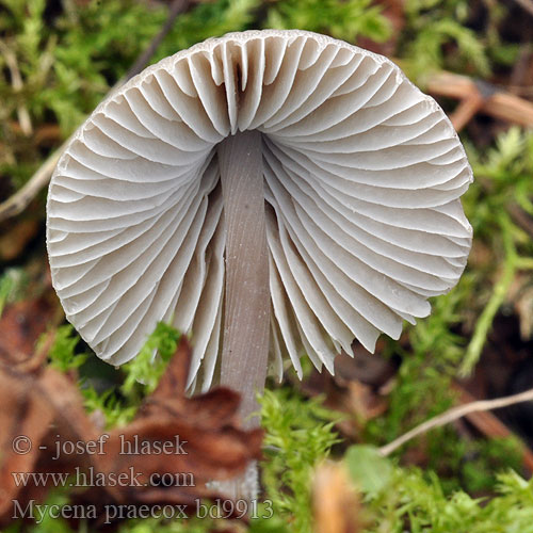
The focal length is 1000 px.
How much farther than the mushroom seen at (258, 206) is pixel (33, 36) from the camera?
Answer:
2.3 cm
From this vantage point, how far off is the mushroom stem?
1: 4.2 cm
2: 7.2 cm
3: 21.5 cm
4: 12.5 cm
Answer:
2
How far from the camera would you say pixel (352, 312) is?
1: 7.9 cm
2: 3.7 cm
3: 1.8 cm
4: 16.6 cm
Answer:
1
Give an estimate of the distance between the mushroom seen at (258, 206) and the mushroom stem seen at (245, 271).
Answer:
0.5 cm
Camera-to-pixel (512, 457) range?
1: 9.1 cm
2: 13.3 cm
Answer:
1
Estimate the distance that separates pixel (289, 261) and pixel (512, 457).
1: 5.7 cm
2: 2.9 cm
Answer:
2
What's the depth of pixel (289, 261) in this frame?
1: 5.1 cm
2: 3.2 cm
3: 2.0 cm
4: 8.0 cm
Answer:
4
